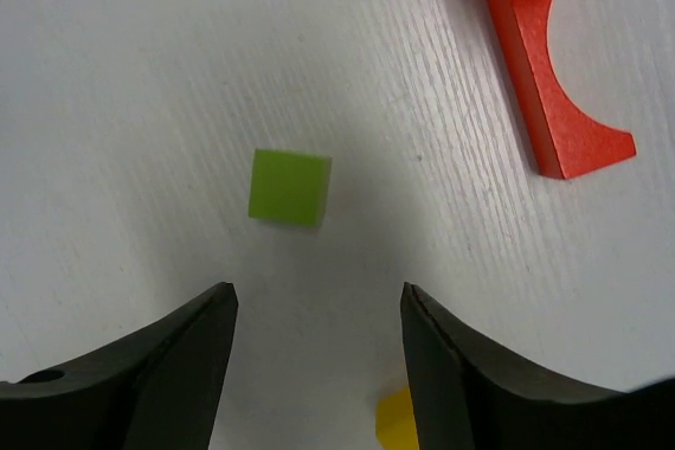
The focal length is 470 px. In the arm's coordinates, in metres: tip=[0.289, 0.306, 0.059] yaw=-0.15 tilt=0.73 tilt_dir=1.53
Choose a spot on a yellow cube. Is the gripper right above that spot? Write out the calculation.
Yellow cube: at (399, 430)
Going straight down, the gripper lands at: (334, 266)
Offset right in the picture ≈ 0.028 m
Offset up in the picture ≈ -0.062 m
Picture right, in the arm's axes = (cos(yaw), sin(yaw)) = (cos(-0.15), sin(-0.15)) = (0.989, -0.149)
Picture up, in the arm's axes = (-sin(yaw), cos(yaw)) = (0.149, 0.989)
Move = offset right · picture right + offset up · picture up = 0.028 · (0.989, -0.149) + (-0.062) · (0.149, 0.989) = (0.018, -0.065) m
Target = tip + move = (0.289, 0.306) + (0.018, -0.065) = (0.307, 0.241) m
Length of the move = √(0.018² + (-0.065)²) = 0.067 m
Lined up (within 0.02 m)? 0.067 ≥ 0.02, so no
